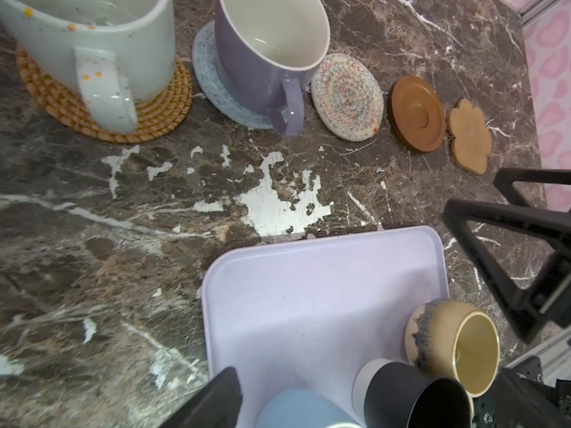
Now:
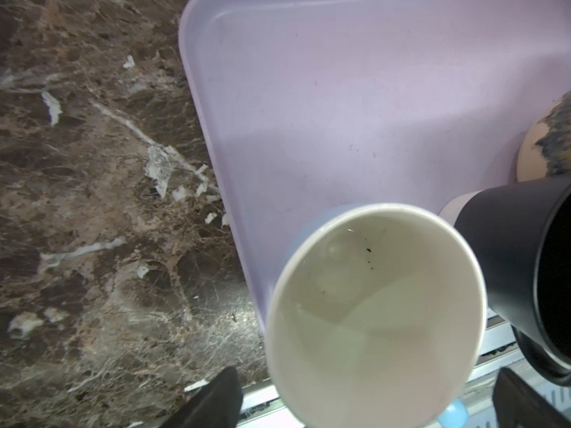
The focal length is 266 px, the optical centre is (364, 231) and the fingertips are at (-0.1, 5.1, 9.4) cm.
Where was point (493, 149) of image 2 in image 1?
[391, 326]
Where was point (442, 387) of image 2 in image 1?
out of view
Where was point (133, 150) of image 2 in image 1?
[145, 354]
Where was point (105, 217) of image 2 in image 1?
[107, 411]
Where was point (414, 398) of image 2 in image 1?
out of view
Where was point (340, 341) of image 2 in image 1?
out of view
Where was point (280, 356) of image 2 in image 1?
out of view
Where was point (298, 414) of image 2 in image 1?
out of view
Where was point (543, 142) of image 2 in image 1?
[416, 336]
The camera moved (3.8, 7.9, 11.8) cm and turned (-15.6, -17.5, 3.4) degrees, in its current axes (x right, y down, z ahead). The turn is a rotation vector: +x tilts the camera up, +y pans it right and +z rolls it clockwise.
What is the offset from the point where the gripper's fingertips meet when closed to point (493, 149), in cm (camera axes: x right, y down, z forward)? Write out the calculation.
Match in image 1: (391, 326)
Lens distortion: small, but non-square pixels can throw off triangulation
Depth ≈ 21.6 cm
Right of the camera ≈ 10.5 cm
Down from the camera ≈ -6.2 cm
Offset = (right, down, depth) - fingertips = (10.5, -6.2, 21.6) - (-0.1, 5.1, 9.4) = (10.6, -11.3, 12.2) cm
If I closed now, would that point be between the fingertips? no
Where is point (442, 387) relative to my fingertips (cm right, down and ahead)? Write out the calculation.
Match in image 1: out of view, so can't triangulate
Depth ≈ 10.2 cm
Right of the camera ≈ 3.0 cm
Down from the camera ≈ 5.6 cm
Offset = (right, down, depth) - fingertips = (3.0, 5.6, 10.2) - (-0.1, 5.1, 9.4) = (3.1, 0.5, 0.8) cm
If I closed now, would that point be between the fingertips? maybe
